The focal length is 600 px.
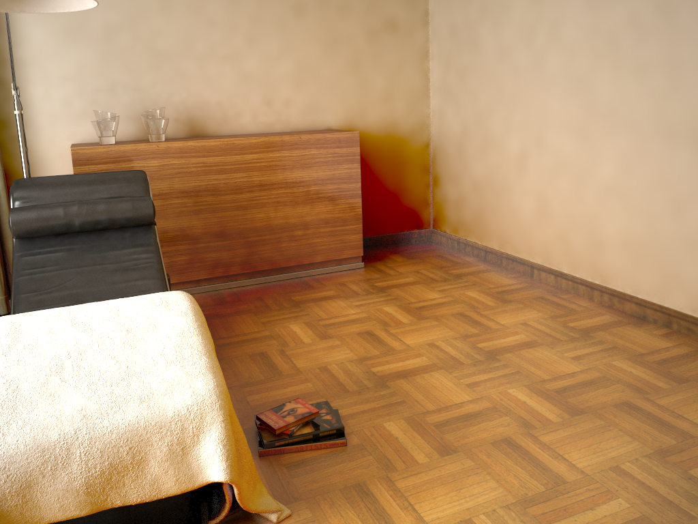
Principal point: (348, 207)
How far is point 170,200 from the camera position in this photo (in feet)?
11.2

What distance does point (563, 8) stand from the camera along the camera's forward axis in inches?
125

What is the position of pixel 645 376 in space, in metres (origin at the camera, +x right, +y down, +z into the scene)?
(1.15, 0.65, 2.33)

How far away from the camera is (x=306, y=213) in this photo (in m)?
3.75

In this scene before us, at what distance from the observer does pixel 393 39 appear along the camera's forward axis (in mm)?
4302

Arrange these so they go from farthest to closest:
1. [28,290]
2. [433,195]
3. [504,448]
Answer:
[433,195] > [28,290] > [504,448]

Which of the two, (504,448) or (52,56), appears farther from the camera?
(52,56)

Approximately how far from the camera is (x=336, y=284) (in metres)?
3.64

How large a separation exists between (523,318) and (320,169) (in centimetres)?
152

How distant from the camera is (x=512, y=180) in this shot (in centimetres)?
372

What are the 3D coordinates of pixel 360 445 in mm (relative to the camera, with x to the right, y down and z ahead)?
(38, 761, 1927)

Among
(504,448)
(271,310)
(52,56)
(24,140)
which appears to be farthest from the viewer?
(52,56)

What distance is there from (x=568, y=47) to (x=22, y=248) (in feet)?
9.16

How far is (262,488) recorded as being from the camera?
1.62 m

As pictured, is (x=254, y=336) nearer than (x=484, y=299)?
Yes

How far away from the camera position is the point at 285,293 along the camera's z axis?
11.5 feet

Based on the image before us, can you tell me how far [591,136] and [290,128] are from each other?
6.33 ft

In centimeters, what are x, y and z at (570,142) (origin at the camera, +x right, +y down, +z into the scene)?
(119, -35, 324)

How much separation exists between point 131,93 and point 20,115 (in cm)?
90

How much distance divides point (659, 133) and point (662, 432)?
138 cm

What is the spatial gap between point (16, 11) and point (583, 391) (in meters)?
2.38

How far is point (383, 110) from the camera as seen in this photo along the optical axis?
14.3ft

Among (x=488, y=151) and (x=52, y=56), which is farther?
(x=488, y=151)
